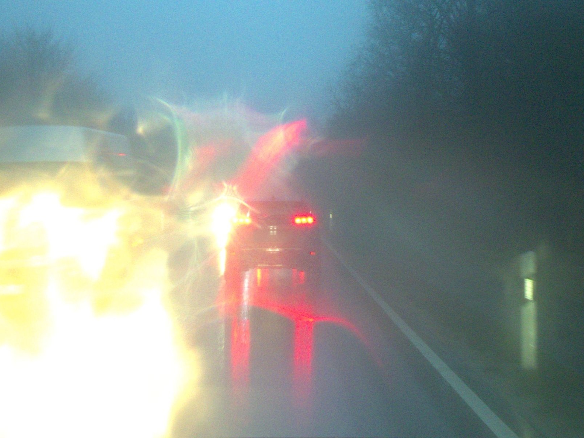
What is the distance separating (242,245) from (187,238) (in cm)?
94

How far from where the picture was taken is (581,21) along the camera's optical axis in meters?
39.2

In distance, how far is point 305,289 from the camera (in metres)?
21.4

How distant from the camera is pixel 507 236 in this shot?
11.2 m

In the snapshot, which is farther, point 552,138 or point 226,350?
point 552,138

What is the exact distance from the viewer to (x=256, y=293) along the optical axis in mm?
21391

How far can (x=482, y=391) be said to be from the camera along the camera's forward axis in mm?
10066

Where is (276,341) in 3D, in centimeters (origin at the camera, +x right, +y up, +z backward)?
(-26, -206, -2122)

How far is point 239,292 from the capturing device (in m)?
21.4

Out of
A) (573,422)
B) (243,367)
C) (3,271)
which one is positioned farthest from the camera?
(243,367)

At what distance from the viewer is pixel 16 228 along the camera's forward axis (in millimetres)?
17108

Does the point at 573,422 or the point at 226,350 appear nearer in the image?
the point at 573,422

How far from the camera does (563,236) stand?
11200mm

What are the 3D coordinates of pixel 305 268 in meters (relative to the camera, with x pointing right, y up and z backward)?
(0.23, -0.83, -21.32)

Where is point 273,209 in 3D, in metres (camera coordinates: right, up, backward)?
(-0.32, 0.16, -21.31)

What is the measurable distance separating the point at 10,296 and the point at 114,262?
1.51 metres

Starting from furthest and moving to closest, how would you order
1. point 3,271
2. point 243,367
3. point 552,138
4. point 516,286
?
1. point 552,138
2. point 243,367
3. point 3,271
4. point 516,286

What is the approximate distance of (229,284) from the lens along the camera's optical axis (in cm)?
2124

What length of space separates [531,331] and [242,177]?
10877 mm

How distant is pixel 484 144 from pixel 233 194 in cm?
4162

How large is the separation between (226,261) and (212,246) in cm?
38

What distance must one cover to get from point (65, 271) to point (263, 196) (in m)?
5.22

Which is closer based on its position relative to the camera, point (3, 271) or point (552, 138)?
point (3, 271)
